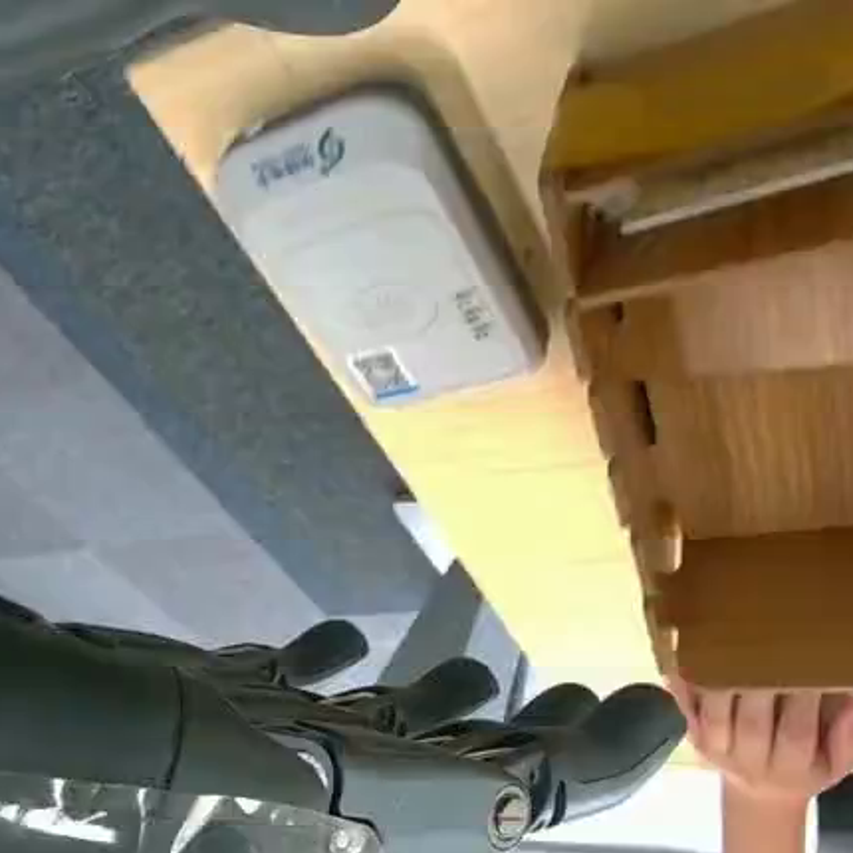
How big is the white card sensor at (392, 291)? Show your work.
Actual size ≈ 12.2 cm
Edge pixels: (304, 103), (441, 394)
Size in the image = √((441 − 304)² + (394 − 103)²) = 322 px
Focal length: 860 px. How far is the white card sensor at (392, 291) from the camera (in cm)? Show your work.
Distance from the camera = focal length × actual size / size in the image = 860 × 12.2 / 322 = 32.6 cm
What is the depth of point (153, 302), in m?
1.464
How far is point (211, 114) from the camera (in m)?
0.309
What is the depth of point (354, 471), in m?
1.724
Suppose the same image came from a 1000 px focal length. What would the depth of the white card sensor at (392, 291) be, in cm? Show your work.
Distance from the camera = focal length × actual size / size in the image = 1000 × 12.2 / 322 = 37.9 cm
